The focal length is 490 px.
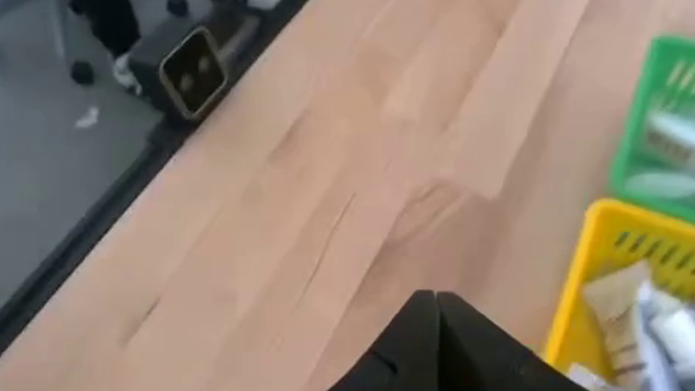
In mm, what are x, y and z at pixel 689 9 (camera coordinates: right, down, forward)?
(251, -137, 344)

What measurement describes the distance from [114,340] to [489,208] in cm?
21.3

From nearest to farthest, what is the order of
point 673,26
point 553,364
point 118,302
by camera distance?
point 553,364
point 118,302
point 673,26

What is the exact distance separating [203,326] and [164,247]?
5.6cm

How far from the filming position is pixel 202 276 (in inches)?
10.83

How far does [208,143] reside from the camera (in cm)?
32.7

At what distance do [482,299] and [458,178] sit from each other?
0.077 metres

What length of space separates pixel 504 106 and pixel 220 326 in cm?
21.7

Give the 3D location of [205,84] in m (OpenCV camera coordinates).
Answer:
(-0.089, -0.070, 0.325)

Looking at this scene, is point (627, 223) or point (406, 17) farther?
point (406, 17)

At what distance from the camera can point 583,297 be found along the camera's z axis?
233 millimetres

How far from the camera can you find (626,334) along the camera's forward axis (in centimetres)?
20.2

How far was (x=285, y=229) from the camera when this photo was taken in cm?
28.5

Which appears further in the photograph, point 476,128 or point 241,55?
point 241,55

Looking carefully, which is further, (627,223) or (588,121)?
(588,121)

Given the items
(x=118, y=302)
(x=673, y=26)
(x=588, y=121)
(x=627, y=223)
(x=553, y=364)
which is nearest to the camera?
(x=553, y=364)

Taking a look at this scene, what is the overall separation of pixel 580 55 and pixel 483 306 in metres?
0.200

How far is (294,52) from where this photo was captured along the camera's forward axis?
36.5 cm

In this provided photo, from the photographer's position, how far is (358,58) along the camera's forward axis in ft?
1.163

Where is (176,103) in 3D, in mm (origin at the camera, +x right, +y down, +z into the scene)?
(-103, -55, 313)

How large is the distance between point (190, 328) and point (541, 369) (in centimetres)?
22.6

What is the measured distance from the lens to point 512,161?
0.291 meters

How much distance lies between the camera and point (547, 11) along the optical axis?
14.13 inches
